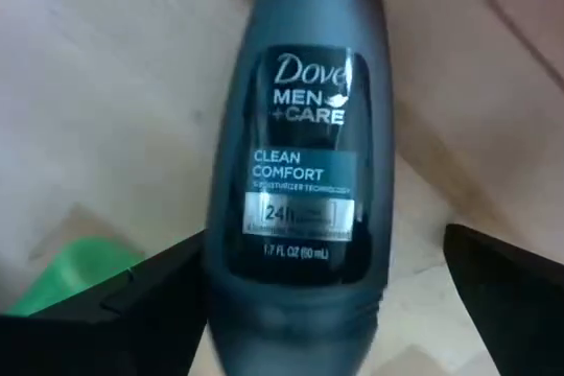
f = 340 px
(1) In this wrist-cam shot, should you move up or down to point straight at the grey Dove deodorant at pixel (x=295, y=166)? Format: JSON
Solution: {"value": "up"}
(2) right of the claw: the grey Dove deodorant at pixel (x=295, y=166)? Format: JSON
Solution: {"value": false}
